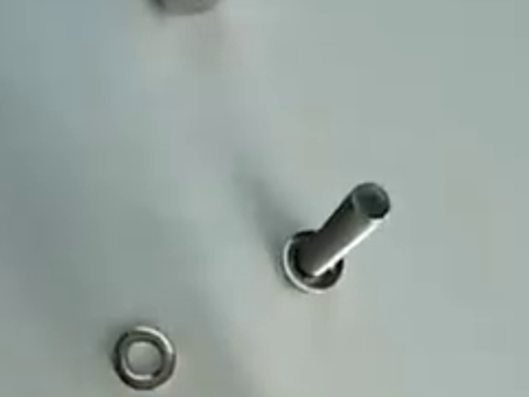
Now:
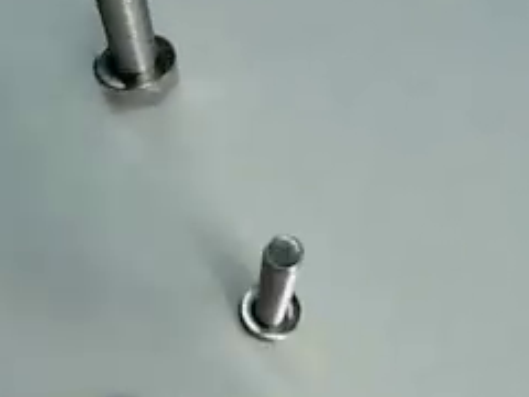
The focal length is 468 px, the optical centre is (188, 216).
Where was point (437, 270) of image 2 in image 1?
[478, 242]
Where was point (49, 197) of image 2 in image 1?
[75, 104]
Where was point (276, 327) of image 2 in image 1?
[316, 280]
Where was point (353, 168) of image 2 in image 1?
[407, 121]
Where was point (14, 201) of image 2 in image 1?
[34, 105]
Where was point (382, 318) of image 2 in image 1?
[422, 284]
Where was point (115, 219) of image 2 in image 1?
[149, 136]
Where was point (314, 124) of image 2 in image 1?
[370, 68]
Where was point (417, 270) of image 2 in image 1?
[460, 239]
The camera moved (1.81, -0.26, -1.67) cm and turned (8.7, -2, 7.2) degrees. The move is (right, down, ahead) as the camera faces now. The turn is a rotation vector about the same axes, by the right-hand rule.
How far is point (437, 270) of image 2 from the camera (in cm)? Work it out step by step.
Same point in image 1: (478, 242)
Lens distortion: too large to triangulate
Depth ≈ 15.5 cm
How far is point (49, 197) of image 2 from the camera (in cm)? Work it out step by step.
Same point in image 1: (75, 104)
Lens distortion: small
Without the rotation = (75, 104) rotated by (-8.7, 2, -7.2) degrees = (86, 191)
Shift in x = 86 − 49 = 37 px
Pixels from centre = 86 − 188 = -102 px
Depth = (focal length × move right − pixels from centre × move ahead) ÷ shift = (468 × 1.81 − (-102) × (-1.67)) ÷ 37 = (847.08 − 170.34) ÷ 37 = 676.74 ÷ 37 = 18.3 cm
